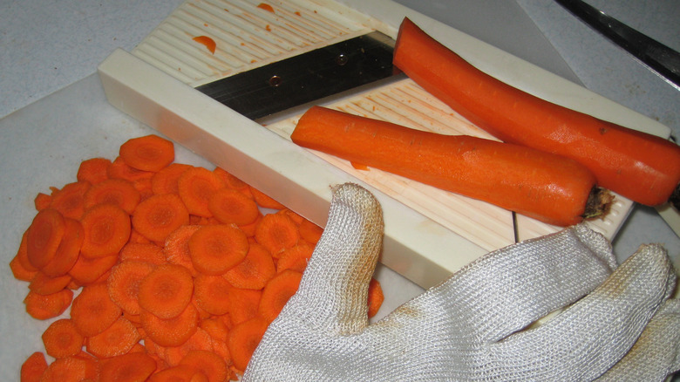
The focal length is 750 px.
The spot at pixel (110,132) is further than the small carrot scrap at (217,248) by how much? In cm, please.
5.4

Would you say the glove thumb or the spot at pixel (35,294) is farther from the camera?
spot at pixel (35,294)

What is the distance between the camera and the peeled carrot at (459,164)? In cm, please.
33.8

